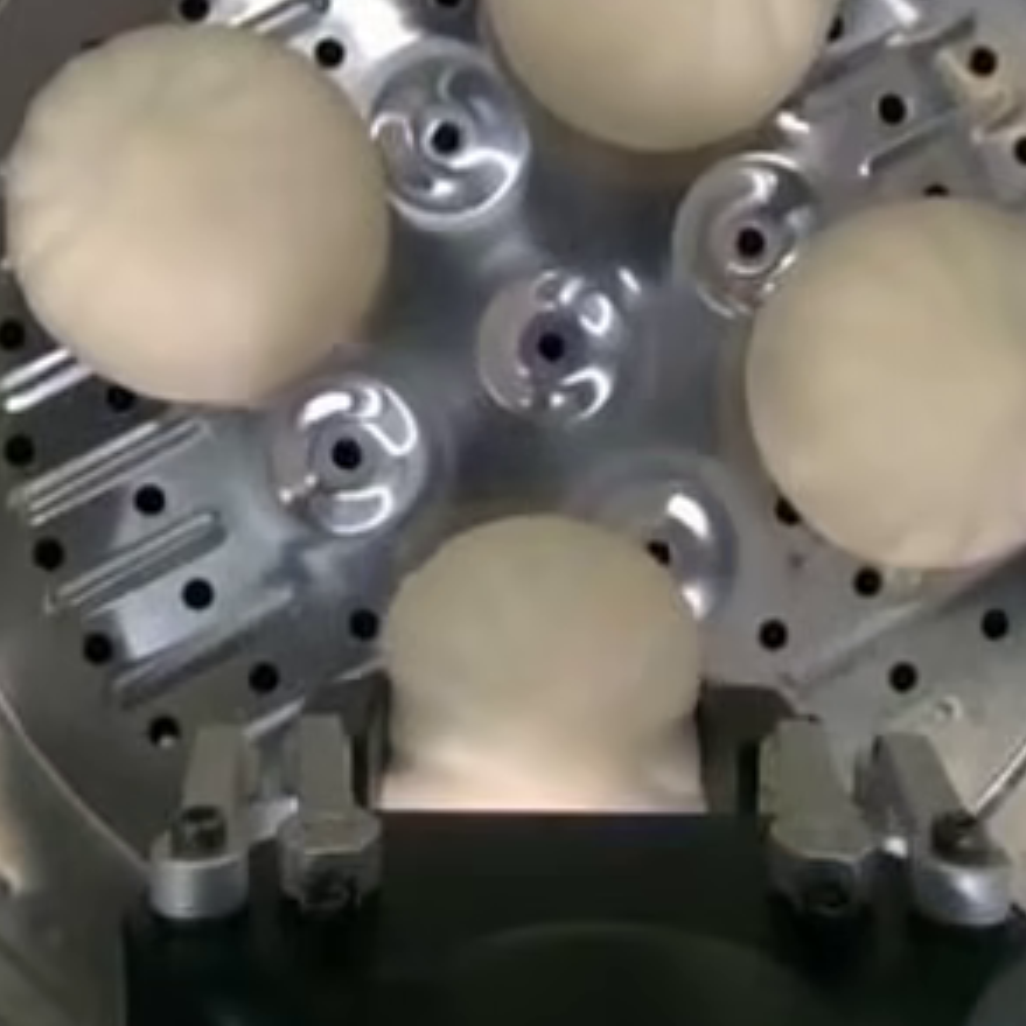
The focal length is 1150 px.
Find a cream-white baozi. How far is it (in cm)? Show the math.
Pixel: (929, 362)
Endpoints: (931, 201), (931, 569)
Size in pixels = 569 - 201 = 368 px
Actual size ~ 7.3 cm
Distance from the camera = focal length * actual size / size in pixels = 1150 * 7.3 / 368 = 22.8 cm
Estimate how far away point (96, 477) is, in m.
0.248
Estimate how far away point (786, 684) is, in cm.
25.4
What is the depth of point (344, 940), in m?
0.139
